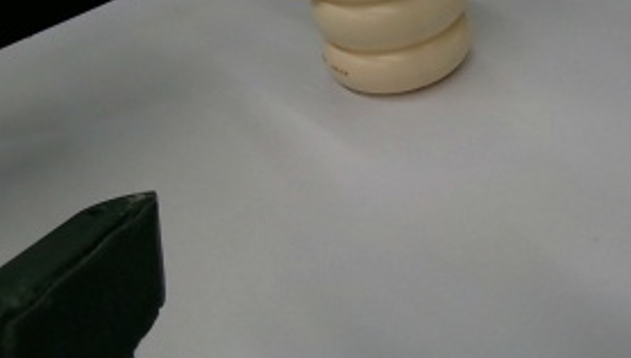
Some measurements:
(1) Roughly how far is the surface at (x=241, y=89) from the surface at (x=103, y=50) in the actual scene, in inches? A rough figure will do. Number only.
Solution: 7
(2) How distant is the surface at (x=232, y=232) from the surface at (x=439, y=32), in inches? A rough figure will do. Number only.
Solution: 7
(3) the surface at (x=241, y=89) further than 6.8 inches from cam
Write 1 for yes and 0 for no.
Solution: 1
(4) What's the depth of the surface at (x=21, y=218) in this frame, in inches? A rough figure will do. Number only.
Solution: 13
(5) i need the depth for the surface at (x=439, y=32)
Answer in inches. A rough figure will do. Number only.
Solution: 11
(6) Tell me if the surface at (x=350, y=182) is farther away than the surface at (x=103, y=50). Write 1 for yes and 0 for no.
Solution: 0
